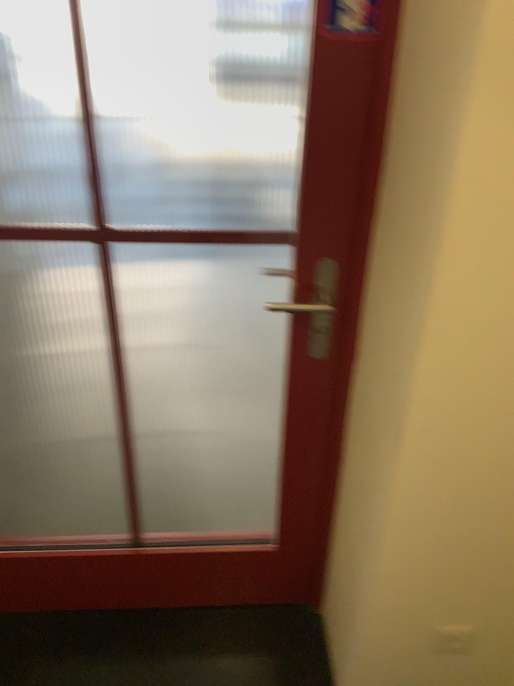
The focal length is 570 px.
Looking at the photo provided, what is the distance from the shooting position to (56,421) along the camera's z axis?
2328 millimetres

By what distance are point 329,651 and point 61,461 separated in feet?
3.91

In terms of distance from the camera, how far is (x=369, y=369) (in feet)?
3.41

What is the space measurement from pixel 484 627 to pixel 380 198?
92 cm

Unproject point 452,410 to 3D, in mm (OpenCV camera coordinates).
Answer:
(304, 108, 888)

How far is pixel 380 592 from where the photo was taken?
43.9 inches

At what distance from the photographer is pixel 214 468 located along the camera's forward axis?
6.97 ft

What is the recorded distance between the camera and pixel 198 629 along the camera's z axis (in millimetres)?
1572

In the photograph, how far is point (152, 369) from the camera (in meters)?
2.71

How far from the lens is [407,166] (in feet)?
2.71

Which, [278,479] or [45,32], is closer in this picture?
[45,32]

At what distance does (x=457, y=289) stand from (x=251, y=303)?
2503 mm

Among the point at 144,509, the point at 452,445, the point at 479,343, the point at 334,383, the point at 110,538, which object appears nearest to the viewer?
the point at 479,343

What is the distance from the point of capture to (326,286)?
1.11m

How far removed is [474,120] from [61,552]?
141 centimetres

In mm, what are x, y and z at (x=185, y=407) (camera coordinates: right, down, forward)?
(-315, 284, 2439)

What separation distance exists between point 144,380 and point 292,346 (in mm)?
1515

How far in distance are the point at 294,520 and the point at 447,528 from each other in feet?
1.73

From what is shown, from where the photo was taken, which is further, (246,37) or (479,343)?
(246,37)

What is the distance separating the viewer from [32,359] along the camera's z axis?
270cm

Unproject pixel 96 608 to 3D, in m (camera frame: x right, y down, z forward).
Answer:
(-0.46, 0.76, 1.61)

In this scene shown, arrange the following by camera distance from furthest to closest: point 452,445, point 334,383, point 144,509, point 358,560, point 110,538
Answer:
1. point 144,509
2. point 110,538
3. point 334,383
4. point 358,560
5. point 452,445

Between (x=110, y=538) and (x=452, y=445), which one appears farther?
(x=110, y=538)
